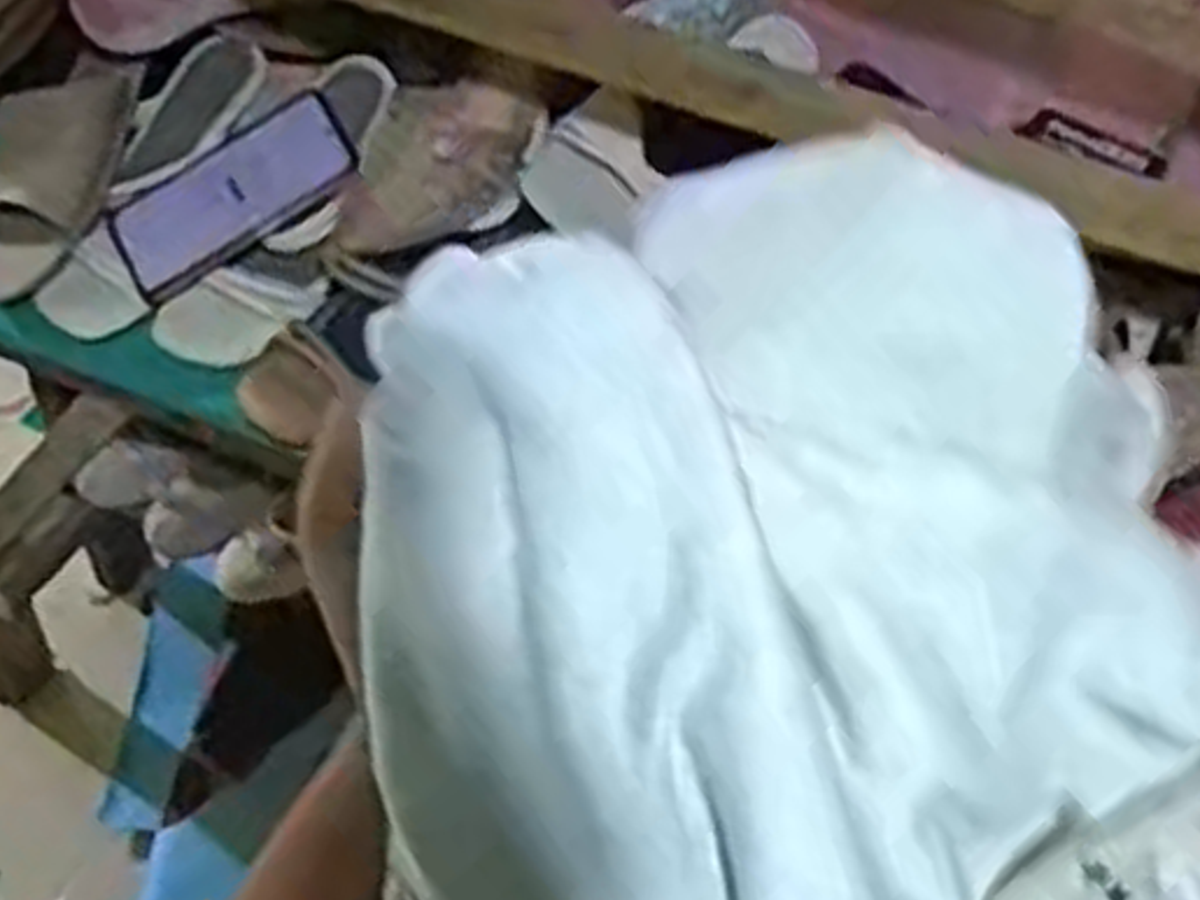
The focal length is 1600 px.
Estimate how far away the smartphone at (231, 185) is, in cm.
104.7
